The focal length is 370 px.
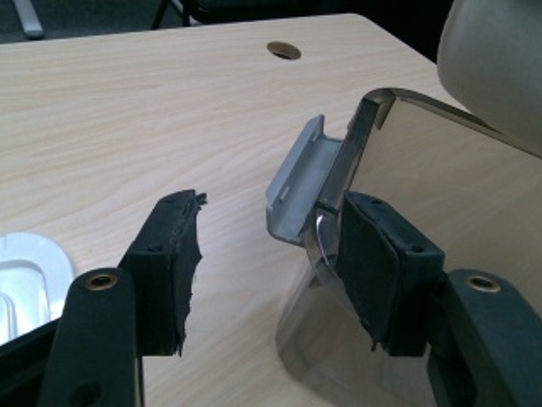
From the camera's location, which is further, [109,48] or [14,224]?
[109,48]

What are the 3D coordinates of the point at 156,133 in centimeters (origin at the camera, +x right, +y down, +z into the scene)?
(-10.8, -6.6, 33.9)

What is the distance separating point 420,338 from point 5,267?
0.24m

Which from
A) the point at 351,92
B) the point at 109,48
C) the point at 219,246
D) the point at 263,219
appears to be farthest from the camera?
the point at 351,92

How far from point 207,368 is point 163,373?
0.086 feet

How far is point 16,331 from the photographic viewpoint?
19.9 cm

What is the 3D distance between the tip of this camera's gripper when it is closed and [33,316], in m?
0.18

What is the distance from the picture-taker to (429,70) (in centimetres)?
59.1

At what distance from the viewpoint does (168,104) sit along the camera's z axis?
1.220 feet

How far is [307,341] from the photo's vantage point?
21.2 centimetres

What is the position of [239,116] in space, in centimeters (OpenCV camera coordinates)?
(-3.4, -9.3, 38.9)

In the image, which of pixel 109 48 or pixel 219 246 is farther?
pixel 109 48

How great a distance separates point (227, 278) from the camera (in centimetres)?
26.1

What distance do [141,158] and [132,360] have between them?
0.28 metres

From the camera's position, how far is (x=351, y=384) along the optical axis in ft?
0.71

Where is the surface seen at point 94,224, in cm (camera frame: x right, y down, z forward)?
(-13.0, 1.6, 25.9)

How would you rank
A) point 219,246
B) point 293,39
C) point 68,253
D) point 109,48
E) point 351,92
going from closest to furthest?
point 68,253, point 219,246, point 109,48, point 351,92, point 293,39

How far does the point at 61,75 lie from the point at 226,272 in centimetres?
27.2

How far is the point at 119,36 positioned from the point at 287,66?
0.701 feet

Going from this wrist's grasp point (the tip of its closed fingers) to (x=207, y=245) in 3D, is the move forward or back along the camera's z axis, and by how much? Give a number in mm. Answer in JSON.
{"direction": "forward", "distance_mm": 162}

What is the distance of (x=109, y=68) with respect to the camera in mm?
385

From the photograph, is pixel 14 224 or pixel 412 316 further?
pixel 14 224

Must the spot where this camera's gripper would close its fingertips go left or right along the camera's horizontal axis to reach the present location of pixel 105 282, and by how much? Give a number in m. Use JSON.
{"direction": "left", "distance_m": 0.032}

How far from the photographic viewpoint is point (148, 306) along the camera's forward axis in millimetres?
75

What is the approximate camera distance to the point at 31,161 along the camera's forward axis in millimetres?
279

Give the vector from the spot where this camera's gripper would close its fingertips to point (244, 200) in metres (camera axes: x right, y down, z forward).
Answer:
(-0.023, -0.010, 0.201)
